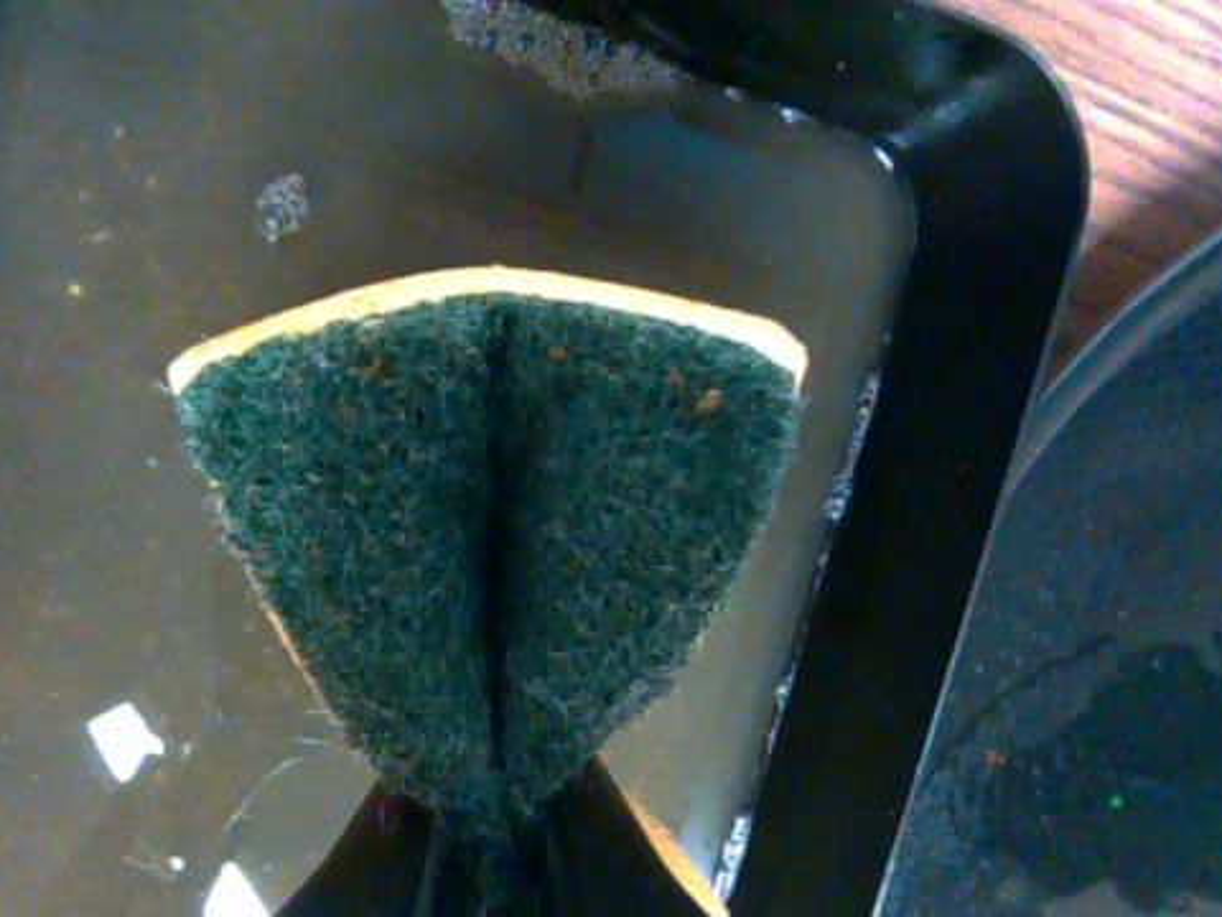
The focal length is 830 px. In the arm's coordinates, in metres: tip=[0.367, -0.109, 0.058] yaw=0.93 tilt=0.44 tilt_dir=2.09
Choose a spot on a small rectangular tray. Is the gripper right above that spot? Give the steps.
Small rectangular tray: pixel (983, 306)
Going straight down, the gripper lands at: (486, 753)
Offset right in the picture ≈ 0.096 m
Offset up in the picture ≈ 0.059 m
Picture right, in the arm's axes = (cos(yaw), sin(yaw)) = (cos(0.93), sin(0.93)) = (0.598, 0.802)
Picture up, in the arm's axes = (-sin(yaw), cos(yaw)) = (-0.802, 0.598)
Move = offset right × picture right + offset up × picture up = 0.096 × (0.598, 0.802) + 0.059 × (-0.802, 0.598) = (0.010, 0.112) m
New position = tip + move = (0.367, -0.109) + (0.010, 0.112) = (0.377, 0.003) m
Distance to move = √(0.010² + 0.112²) = 0.112 m
Lined up (within 0.02 m)? 0.112 ≥ 0.02, so no
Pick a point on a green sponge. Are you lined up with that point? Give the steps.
Green sponge: pixel (487, 508)
Going straight down, the gripper lands at: (486, 753)
Offset right in the picture ≈ -0.004 m
Offset up in the picture ≈ 0.030 m
Picture right, in the arm's axes = (cos(yaw), sin(yaw)) = (cos(0.93), sin(0.93)) = (0.598, 0.802)
Picture up, in the arm's axes = (-sin(yaw), cos(yaw)) = (-0.802, 0.598)
Move = offset right × picture right + offset up × picture up = -0.004 × (0.598, 0.802) + 0.030 × (-0.802, 0.598) = (-0.026, 0.015) m
New position = tip + move = (0.367, -0.109) + (-0.026, 0.015) = (0.341, -0.094) m
Distance to move = √((-0.026)² + 0.015²) = 0.030 m
Lined up (within 0.02 m)? 0.030 ≥ 0.02, so no
